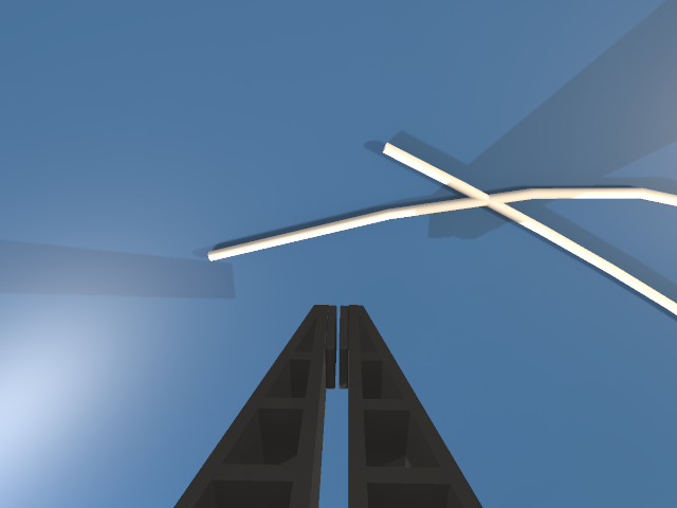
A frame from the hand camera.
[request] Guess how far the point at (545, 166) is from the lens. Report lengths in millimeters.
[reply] 125 millimetres.
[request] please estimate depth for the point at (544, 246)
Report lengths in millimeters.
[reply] Somewhere near 136 millimetres.
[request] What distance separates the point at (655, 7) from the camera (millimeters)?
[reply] About 107 millimetres from the camera.
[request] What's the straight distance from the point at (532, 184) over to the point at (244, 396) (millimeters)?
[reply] About 135 millimetres apart.
